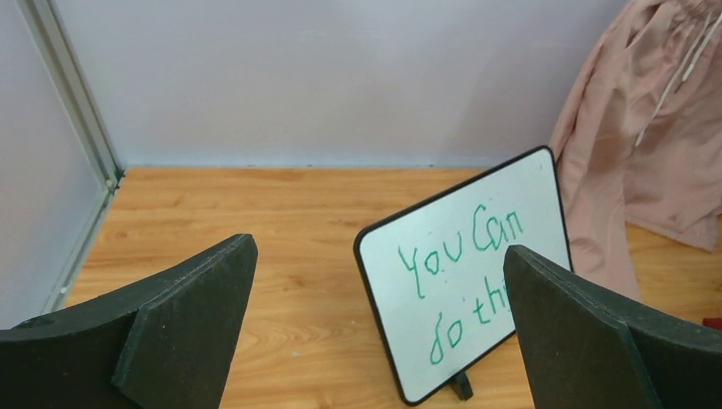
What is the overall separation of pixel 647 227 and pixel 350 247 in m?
0.508

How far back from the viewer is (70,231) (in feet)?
2.104

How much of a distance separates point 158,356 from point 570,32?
740mm

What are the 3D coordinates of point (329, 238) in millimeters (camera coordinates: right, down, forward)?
(-47, 51, 657)

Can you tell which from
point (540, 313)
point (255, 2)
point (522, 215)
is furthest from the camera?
point (255, 2)

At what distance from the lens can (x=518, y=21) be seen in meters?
0.637

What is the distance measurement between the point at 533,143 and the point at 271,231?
50.8 cm

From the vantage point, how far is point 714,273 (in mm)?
649

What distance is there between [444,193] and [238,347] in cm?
30.5

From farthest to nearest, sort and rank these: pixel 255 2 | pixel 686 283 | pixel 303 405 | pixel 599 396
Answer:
pixel 686 283, pixel 255 2, pixel 303 405, pixel 599 396

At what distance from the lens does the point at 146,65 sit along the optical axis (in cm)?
64.1

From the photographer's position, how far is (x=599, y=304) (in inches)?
3.48

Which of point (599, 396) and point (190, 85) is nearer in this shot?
point (599, 396)

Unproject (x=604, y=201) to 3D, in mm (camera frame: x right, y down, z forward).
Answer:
(373, -4, 642)

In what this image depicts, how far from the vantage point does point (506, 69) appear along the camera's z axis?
0.691 m

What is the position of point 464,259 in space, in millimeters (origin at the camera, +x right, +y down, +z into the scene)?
(115, 61, 477)

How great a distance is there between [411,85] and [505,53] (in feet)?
0.516

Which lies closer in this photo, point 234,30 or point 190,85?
point 234,30

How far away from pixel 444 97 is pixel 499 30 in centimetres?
13.4

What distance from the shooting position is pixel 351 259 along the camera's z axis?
24.79 inches

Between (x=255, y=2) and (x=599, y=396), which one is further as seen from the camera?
(x=255, y=2)

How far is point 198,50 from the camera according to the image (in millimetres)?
631

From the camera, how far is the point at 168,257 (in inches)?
24.13
